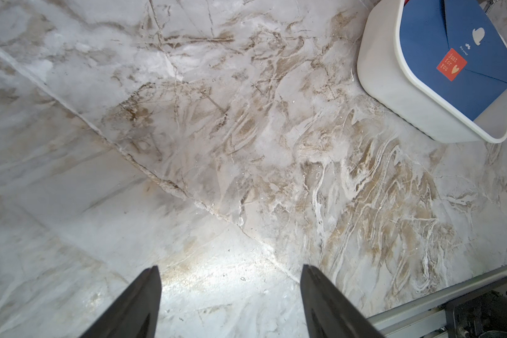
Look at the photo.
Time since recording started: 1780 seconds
Query: Before grasping the point @ <478, 35>, what lateral and vertical alignment move is needed?
Result: 33.1 centimeters right, 10.0 centimeters up
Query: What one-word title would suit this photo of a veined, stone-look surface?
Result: Marbled
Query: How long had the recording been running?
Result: The recording had been running for 1780 seconds.
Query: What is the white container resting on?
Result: A marble-patterned surface
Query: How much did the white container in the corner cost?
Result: The photo doesn't show what the container cost, so I can't tell.
